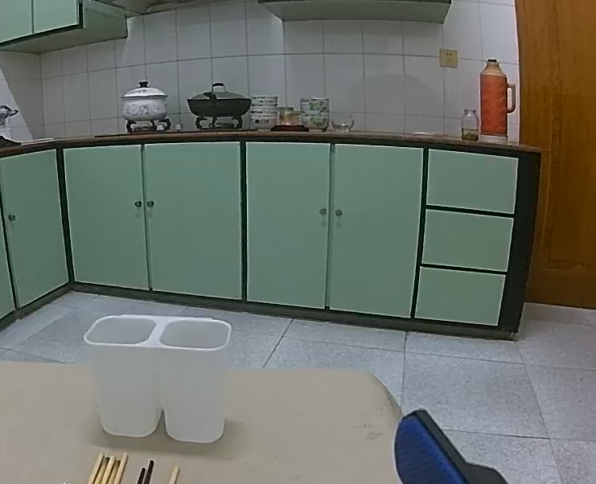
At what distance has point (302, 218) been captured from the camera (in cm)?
199.5

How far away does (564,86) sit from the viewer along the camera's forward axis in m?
2.09

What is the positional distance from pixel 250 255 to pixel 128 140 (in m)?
0.75

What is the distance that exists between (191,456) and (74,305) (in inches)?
76.14

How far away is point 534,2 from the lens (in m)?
2.02

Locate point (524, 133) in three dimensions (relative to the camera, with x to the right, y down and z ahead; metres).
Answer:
(1.129, -0.532, 2.202)

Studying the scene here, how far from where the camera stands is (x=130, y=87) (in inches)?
100.64

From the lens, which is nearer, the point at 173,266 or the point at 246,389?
the point at 246,389

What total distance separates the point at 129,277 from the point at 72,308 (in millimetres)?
309

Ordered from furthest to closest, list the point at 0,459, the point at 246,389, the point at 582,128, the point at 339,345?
1. the point at 582,128
2. the point at 339,345
3. the point at 246,389
4. the point at 0,459

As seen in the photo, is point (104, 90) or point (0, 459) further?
point (104, 90)

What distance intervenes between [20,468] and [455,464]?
1.603ft

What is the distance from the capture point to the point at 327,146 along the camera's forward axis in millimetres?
1901

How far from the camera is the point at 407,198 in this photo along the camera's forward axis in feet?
6.18

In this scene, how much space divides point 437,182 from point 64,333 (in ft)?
5.30

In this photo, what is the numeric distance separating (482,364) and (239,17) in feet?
6.46

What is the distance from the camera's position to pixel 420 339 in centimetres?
193.9

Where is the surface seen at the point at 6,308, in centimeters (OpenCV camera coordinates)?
(-123.2, 27.4, 182.9)

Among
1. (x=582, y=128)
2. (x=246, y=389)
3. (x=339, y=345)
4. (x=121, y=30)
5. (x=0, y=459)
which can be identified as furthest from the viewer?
(x=121, y=30)

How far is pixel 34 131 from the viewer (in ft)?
8.54

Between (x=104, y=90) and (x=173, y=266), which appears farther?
(x=104, y=90)

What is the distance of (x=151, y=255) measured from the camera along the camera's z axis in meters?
2.19

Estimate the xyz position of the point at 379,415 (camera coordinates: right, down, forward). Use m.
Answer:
(0.104, 0.205, 0.567)
